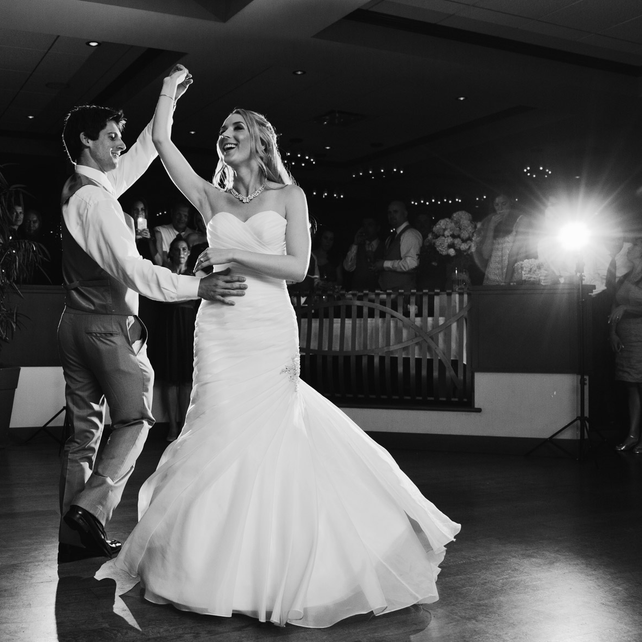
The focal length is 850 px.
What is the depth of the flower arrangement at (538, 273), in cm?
689.1
